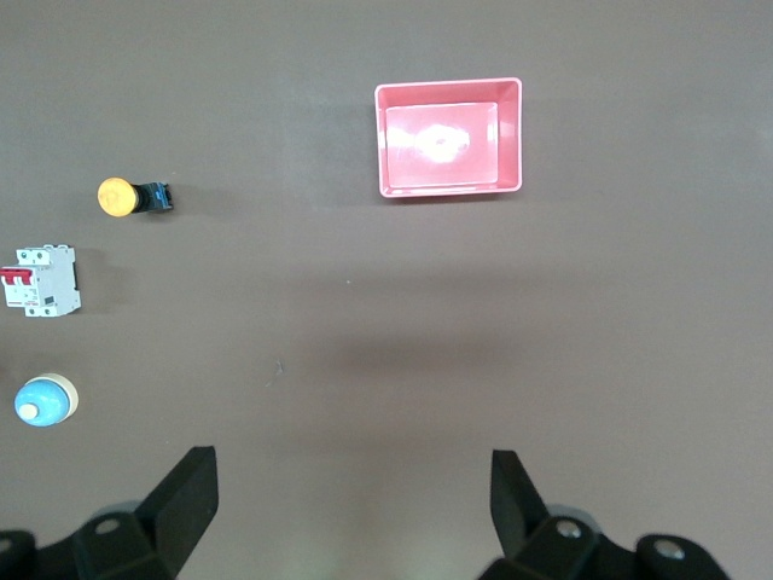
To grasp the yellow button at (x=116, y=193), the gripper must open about 0.039 meters.
